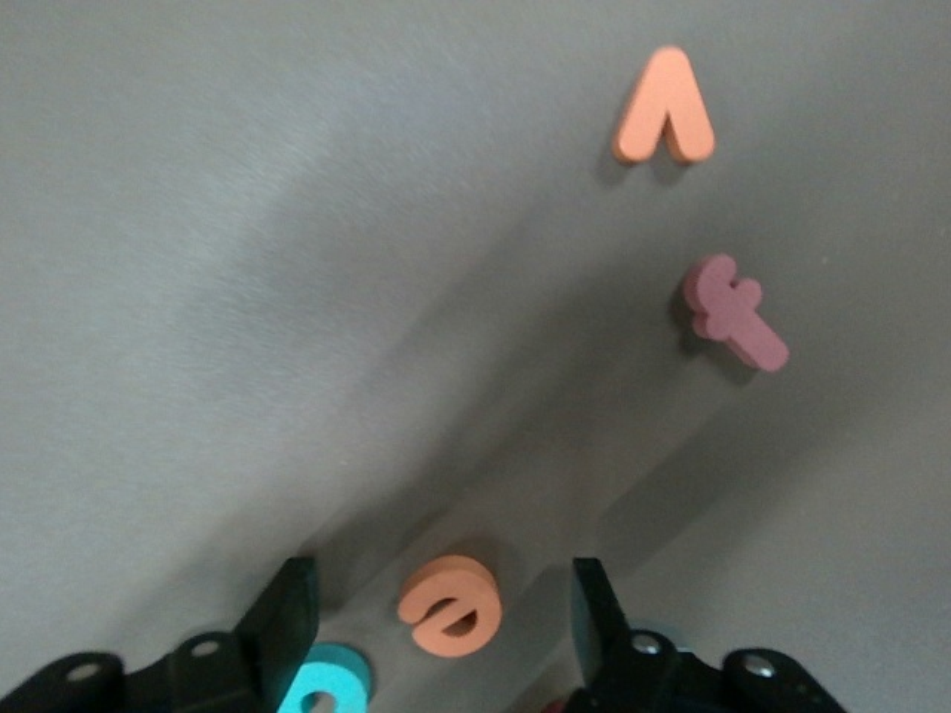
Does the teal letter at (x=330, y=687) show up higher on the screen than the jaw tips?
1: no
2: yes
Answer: 1: no
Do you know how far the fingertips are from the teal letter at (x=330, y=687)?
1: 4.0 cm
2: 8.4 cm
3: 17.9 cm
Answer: 1: 4.0 cm
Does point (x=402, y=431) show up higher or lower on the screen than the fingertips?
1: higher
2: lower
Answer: 1: higher
